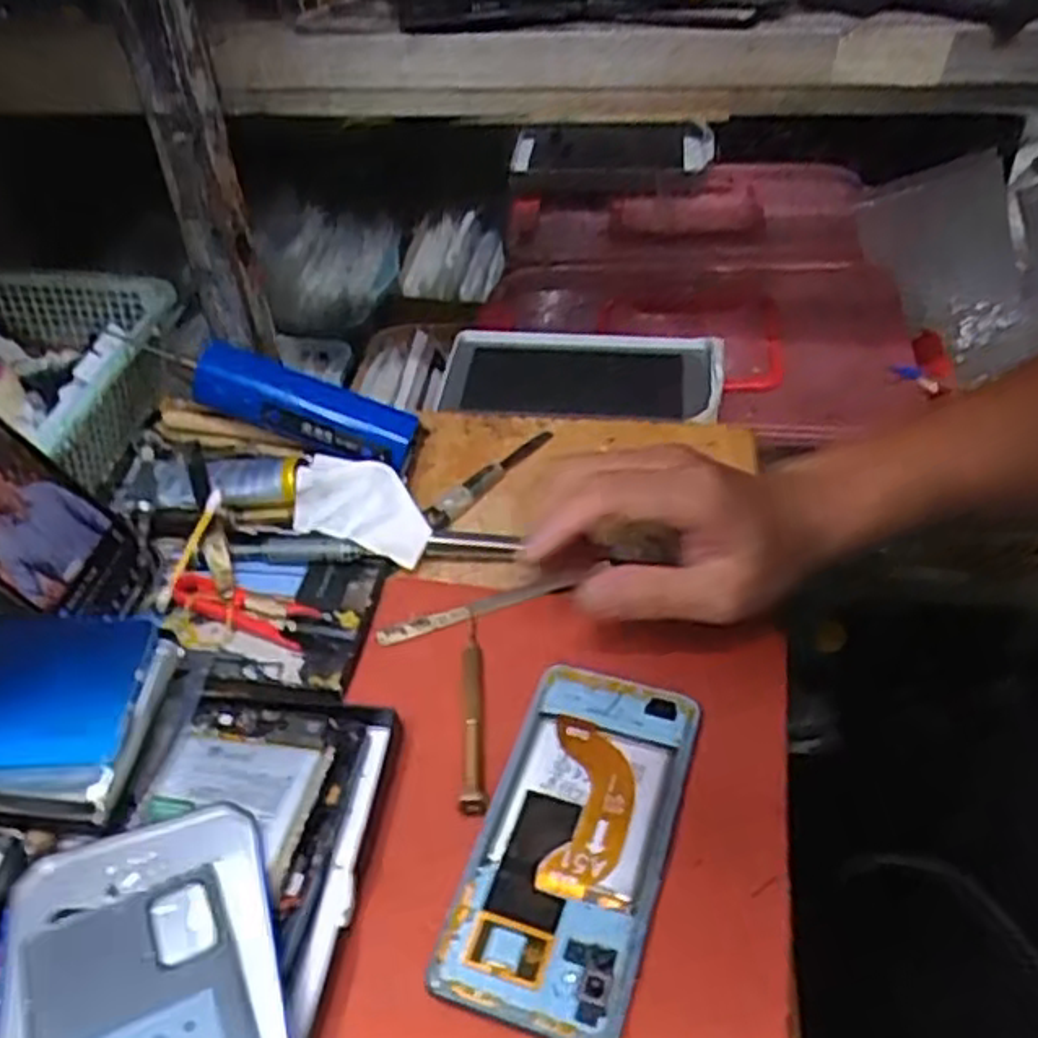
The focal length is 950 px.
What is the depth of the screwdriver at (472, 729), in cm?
44.8
